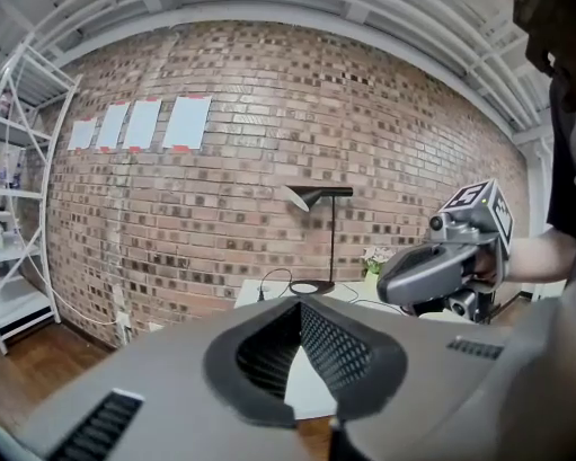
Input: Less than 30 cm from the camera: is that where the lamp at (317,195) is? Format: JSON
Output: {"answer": false}
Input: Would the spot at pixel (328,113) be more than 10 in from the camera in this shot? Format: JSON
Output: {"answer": true}
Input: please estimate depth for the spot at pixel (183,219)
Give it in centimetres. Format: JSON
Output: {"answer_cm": 72.9}
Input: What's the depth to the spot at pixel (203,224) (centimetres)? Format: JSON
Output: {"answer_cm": 74.1}
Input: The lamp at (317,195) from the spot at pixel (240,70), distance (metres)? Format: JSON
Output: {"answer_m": 0.816}
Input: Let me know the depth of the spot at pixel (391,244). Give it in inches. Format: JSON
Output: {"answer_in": 33.4}
